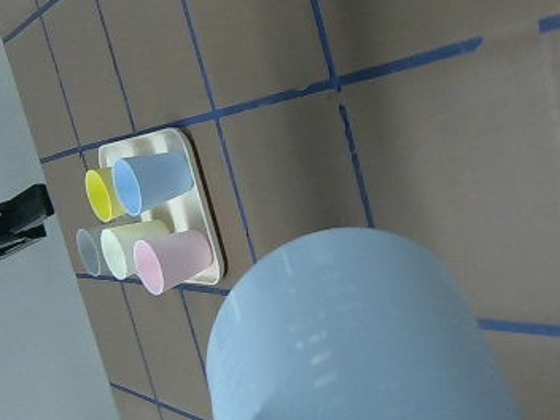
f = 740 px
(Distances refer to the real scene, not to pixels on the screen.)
The direct distance between point [551, 191] and point [42, 104] works out to 41.9 inches.
The distance between the camera and point [42, 104] comes out to 54.2 inches.
The range offset of point [72, 11] beyond point [551, 191] is 23.6 inches.
Along the camera's viewing axis, point [503, 342] is 24.8 inches out.
As for point [26, 209] and point [554, 105], the farther away is point [554, 105].
Point [155, 406] appears at a camera distance of 54.5 inches.
